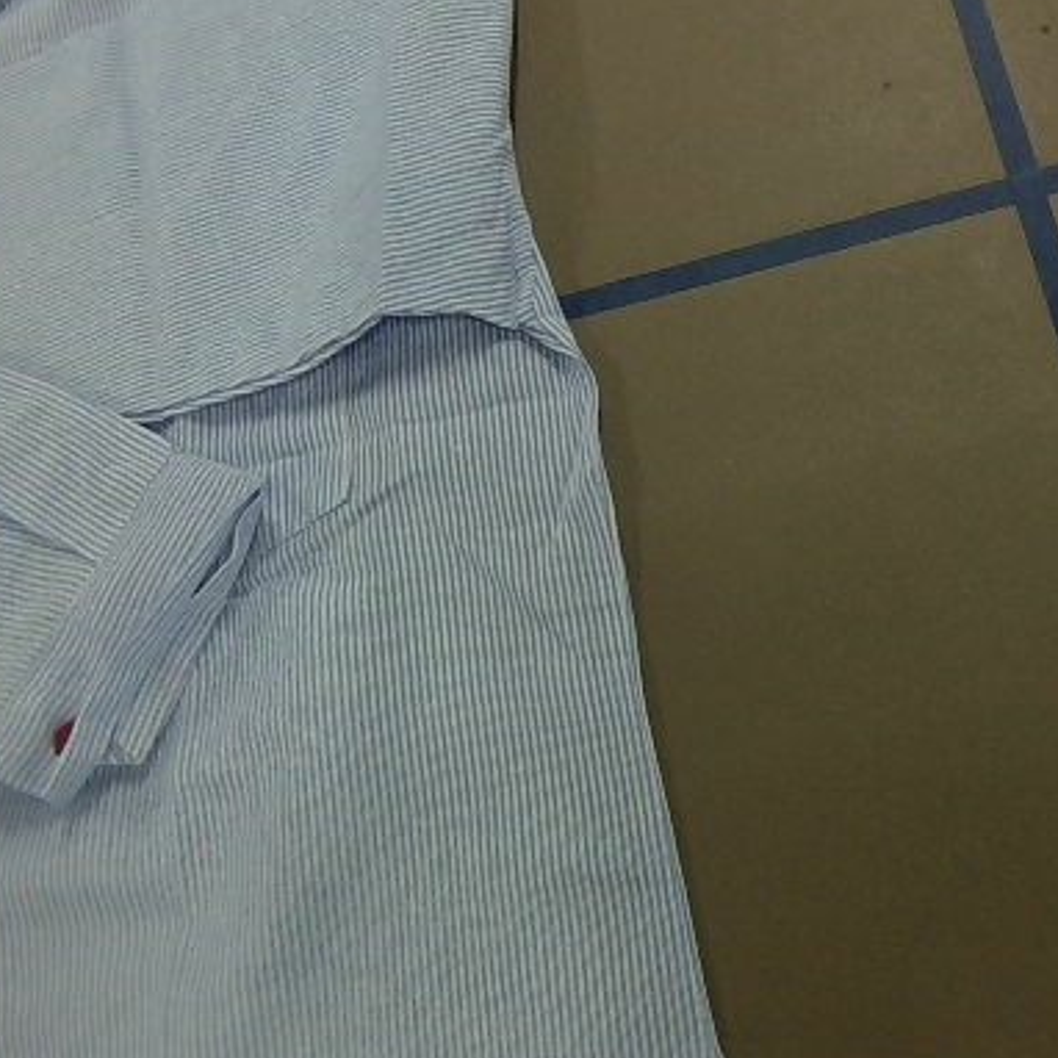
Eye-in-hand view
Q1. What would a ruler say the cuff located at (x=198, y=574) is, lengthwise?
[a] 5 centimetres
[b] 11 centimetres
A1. [b] 11 centimetres

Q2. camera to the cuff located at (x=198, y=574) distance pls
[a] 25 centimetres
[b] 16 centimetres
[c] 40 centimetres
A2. [c] 40 centimetres

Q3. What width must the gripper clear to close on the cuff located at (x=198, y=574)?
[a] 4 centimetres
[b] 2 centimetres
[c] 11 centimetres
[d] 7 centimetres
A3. [a] 4 centimetres

